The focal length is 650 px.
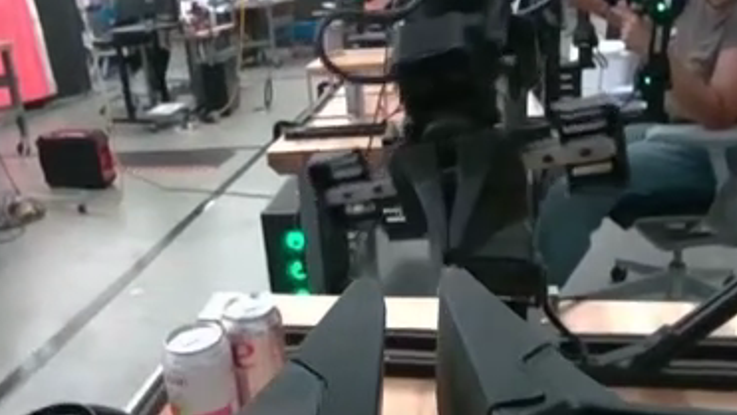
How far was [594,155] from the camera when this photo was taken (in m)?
0.375

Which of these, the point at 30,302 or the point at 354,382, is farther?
the point at 30,302

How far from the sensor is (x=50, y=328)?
2.714 metres

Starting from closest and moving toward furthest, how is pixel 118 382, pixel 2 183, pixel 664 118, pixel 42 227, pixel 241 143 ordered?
pixel 664 118 < pixel 118 382 < pixel 42 227 < pixel 2 183 < pixel 241 143

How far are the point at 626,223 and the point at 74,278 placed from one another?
8.397ft

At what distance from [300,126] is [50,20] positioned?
4298 millimetres

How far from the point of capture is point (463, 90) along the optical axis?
0.384m

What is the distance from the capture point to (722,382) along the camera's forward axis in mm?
672

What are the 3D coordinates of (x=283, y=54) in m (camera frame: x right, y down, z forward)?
(-0.813, -1.444, 6.002)

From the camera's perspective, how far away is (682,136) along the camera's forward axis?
76.30 inches

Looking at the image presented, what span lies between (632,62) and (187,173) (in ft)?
11.679

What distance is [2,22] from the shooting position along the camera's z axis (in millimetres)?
4898

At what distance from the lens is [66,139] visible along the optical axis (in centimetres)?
452.6

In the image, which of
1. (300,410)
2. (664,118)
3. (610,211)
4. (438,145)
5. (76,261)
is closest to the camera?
(300,410)

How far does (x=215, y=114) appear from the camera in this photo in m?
5.986

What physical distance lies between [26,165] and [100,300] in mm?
2771

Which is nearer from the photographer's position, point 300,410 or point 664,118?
point 300,410

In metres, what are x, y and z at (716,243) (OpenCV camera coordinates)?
(1.021, 0.104, 1.965)

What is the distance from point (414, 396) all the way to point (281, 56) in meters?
5.628

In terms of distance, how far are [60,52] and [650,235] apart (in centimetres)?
501.7

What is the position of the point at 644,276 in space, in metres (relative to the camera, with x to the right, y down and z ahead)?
(0.891, 0.224, 2.153)

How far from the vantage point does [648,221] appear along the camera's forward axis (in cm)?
205.6

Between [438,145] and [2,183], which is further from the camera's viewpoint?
[2,183]
